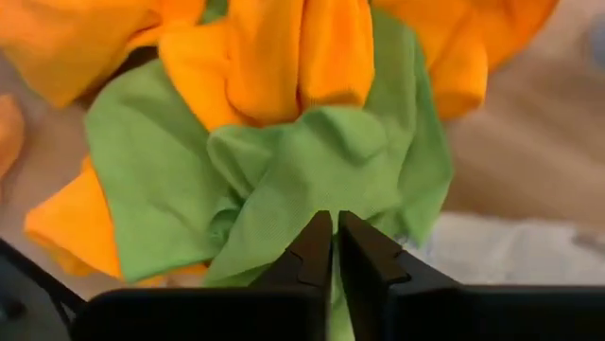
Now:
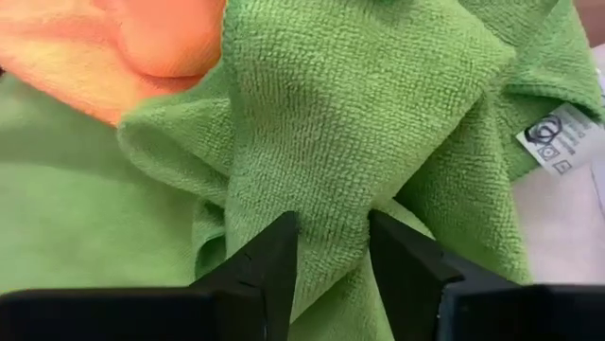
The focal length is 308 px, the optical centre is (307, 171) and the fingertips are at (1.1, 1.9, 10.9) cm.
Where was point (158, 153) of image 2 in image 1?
[222, 156]
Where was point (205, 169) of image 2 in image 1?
[241, 175]
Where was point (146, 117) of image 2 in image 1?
[226, 139]
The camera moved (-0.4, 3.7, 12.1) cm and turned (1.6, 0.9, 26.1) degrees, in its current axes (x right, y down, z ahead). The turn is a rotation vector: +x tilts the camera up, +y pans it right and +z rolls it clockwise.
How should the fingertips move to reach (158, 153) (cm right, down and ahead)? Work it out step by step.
In image 1: (222, 156)
Lens distortion: small
Without the rotation = (222, 156) rotated by (-1.6, -0.9, -26.1) degrees = (221, 204)
Disparity in x = 221 - 158 = 63 px
Pixels from centre = 221 - 307 = -86 px
Depth = (focal length × move right - pixels from centre × move ahead) / disparity = (308 × (-0.4) - (-86) × 12.1) / 63 = (-123.2 - (-1040.6)) / 63 = 917.4 / 63 = 14.6 cm
Right of the camera = (x - centre x) × depth / focal length = (158 - 307) × 14.6 / 308 = -7.1 cm
Down from the camera = (y - centre y) × depth / focal length = (153 - 171) × 14.6 / 308 = -0.9 cm
From the fingertips = (right, down, depth) - fingertips = (-7.1, -0.9, 14.6) - (1.1, 1.9, 10.9) = (-8.2, -2.8, 3.7) cm
Between the fingers? no
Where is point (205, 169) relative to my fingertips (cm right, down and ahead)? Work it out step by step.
In image 1: (241, 175)
Lens distortion: small
Without the rotation = (241, 175) rotated by (-1.6, -0.9, -26.1) degrees = (246, 213)
Disparity in y = 213 - 169 = 44 px
Pixels from centre = 213 - 171 = 42 px
Depth = (focal length × move down - pixels from centre × move ahead) / disparity = (308 × 3.7 - 42 × 12.1) / 44 = (1139.6 - 508.2) / 44 = 631.4 / 44 = 14.3 cm
Right of the camera = (x - centre x) × depth / focal length = (205 - 307) × 14.3 / 308 = -4.7 cm
Down from the camera = (y - centre y) × depth / focal length = (169 - 171) × 14.3 / 308 = -0.1 cm
From the fingertips = (right, down, depth) - fingertips = (-4.7, -0.1, 14.3) - (1.1, 1.9, 10.9) = (-5.8, -2.0, 3.4) cm
Between the fingers? no
